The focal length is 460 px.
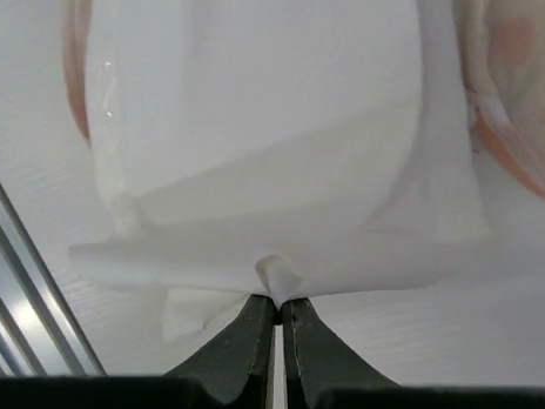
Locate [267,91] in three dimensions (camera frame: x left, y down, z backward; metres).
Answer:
(0.001, -0.044, -0.183)

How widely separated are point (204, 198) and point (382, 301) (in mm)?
106

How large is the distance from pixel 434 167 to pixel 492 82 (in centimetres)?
4.2

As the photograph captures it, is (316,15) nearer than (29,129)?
Yes

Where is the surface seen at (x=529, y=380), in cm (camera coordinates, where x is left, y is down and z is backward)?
(-13.5, 9.2, -22.8)

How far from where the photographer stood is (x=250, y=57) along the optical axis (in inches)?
7.12

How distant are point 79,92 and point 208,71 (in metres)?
0.087

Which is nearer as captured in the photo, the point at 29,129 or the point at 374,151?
the point at 374,151

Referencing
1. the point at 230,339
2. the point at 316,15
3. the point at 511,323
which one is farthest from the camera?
the point at 511,323

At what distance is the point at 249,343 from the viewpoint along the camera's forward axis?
0.092 m

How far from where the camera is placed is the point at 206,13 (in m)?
0.179

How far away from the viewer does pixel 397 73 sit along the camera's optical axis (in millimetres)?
173

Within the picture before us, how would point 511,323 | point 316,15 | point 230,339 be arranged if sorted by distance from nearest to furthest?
point 230,339 < point 316,15 < point 511,323

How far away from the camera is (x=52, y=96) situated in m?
0.245

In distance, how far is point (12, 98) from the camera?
0.251 meters

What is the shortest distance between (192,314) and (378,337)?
0.105 m

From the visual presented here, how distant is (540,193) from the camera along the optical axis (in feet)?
0.650

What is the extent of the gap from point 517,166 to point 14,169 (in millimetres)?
261

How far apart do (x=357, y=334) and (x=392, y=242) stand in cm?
6.9

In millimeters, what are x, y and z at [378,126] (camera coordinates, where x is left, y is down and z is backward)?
(-42, -30, -179)

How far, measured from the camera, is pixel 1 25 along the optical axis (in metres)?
0.239

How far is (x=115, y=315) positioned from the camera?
0.923ft
